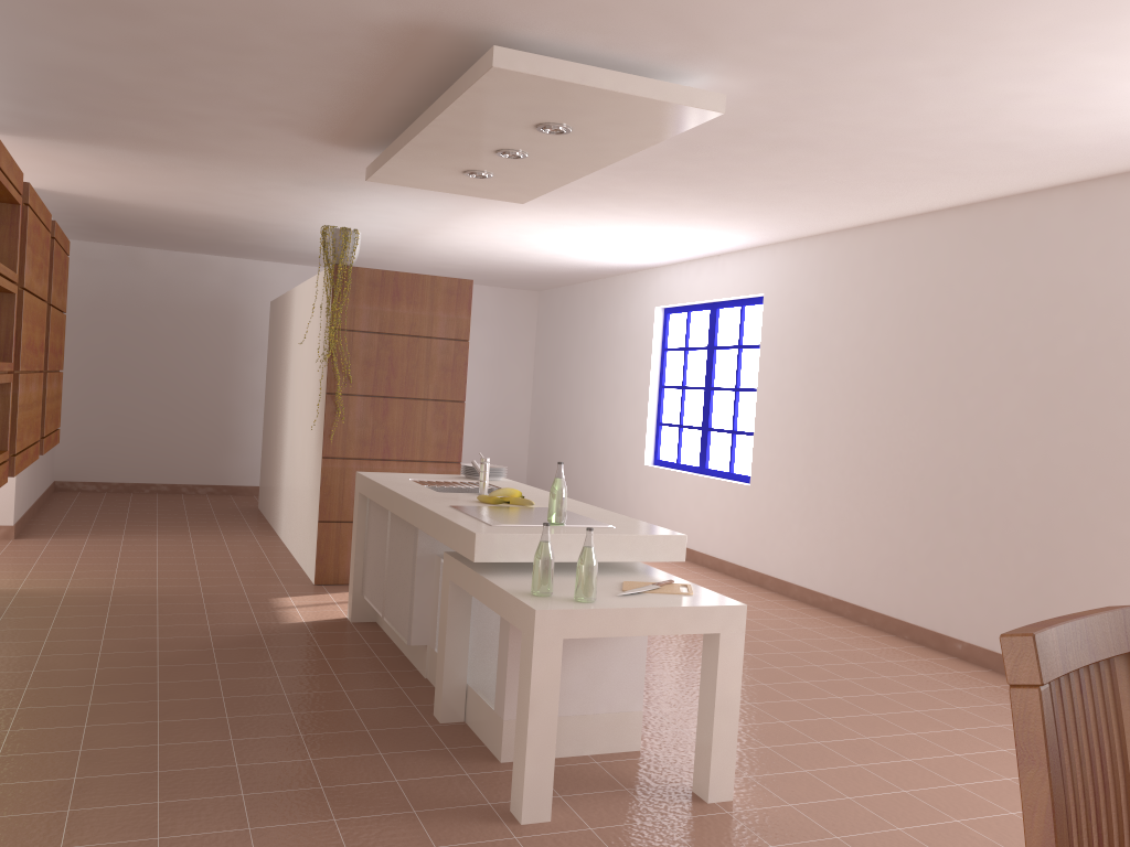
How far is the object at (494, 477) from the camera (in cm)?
538.7
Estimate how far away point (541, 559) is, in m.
3.081
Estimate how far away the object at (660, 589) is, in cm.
335.2
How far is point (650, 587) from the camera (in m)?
3.304
